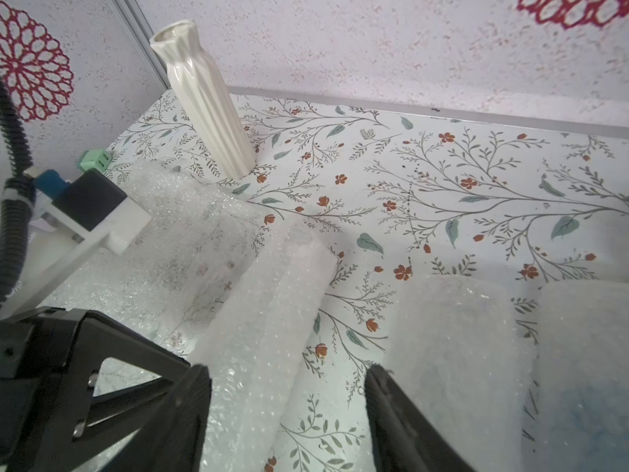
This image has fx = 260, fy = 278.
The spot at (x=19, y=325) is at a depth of 11 centimetres.
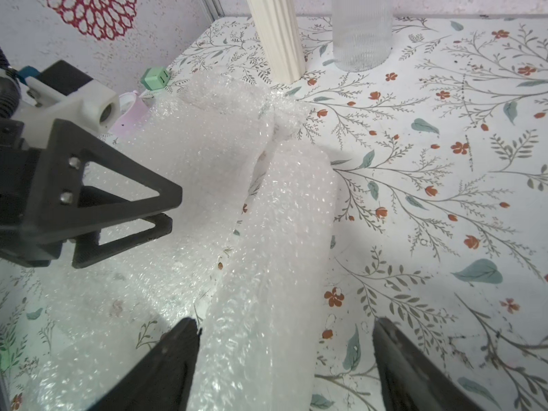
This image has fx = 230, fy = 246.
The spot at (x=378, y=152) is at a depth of 27 centimetres.
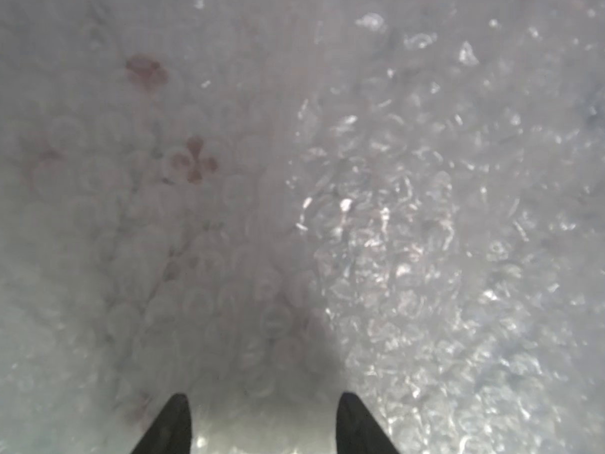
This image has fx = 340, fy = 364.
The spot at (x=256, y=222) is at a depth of 9 centimetres.
